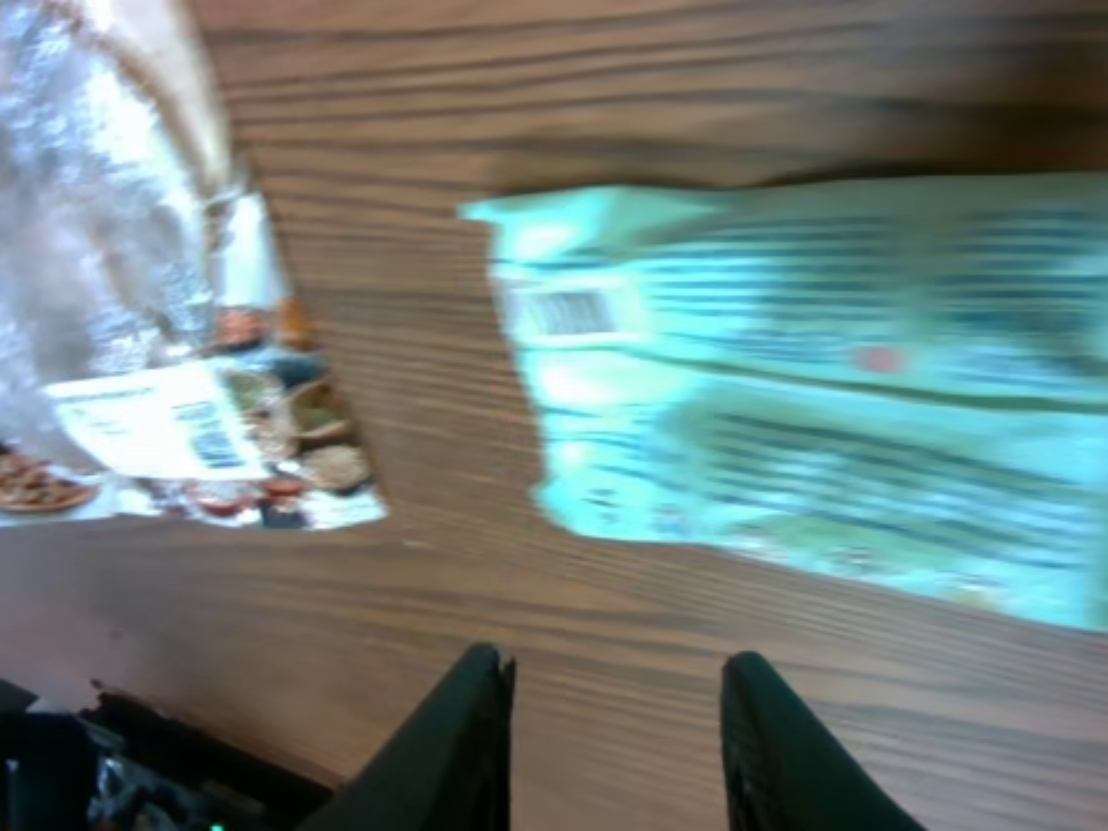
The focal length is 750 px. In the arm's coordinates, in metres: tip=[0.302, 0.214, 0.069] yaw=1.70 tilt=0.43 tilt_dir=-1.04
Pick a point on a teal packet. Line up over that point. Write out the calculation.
Teal packet: pixel (862, 372)
Where the gripper would land: (751, 450)
Gap right in the picture ≈ 0.016 m
Gap up in the picture ≈ 0.021 m
Picture right, in the arm's axes = (cos(yaw), sin(yaw)) = (cos(1.70), sin(1.70)) = (-0.129, 0.992)
Picture up, in the arm's axes = (-sin(yaw), cos(yaw)) = (-0.992, -0.129)
Move = gap right × picture right + gap up × picture up = 0.016 × (-0.129, 0.992) + 0.021 × (-0.992, -0.129) = (-0.023, 0.013) m
Goal = tip + move = (0.302, 0.214) + (-0.023, 0.013) = (0.279, 0.227) m
Distance to move = √((-0.023)² + 0.013²) = 0.026 m
Lined up already (within 0.02 m)? 0.026 ≥ 0.02, so no
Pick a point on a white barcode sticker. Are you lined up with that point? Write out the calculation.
White barcode sticker: pixel (155, 418)
Where the gripper would land: (751, 450)
Gap right in the picture ≈ -0.168 m
Gap up in the picture ≈ -0.037 m (as if seen from straight overhead; perspective puts the point's pixel above the landing spot)
Picture right, in the arm's axes = (cos(yaw), sin(yaw)) = (cos(1.70), sin(1.70)) = (-0.129, 0.992)
Picture up, in the arm's axes = (-sin(yaw), cos(yaw)) = (-0.992, -0.129)
Move = gap right × picture right + gap up × picture up = -0.168 × (-0.129, 0.992) + (-0.037) × (-0.992, -0.129) = (0.058, -0.162) m
Goal = tip + move = (0.302, 0.214) + (0.058, -0.162) = (0.360, 0.052) m
Distance to move = √(0.058² + (-0.162)²) = 0.172 m
Lined up (within 0.02 m)? 0.172 ≥ 0.02, so no
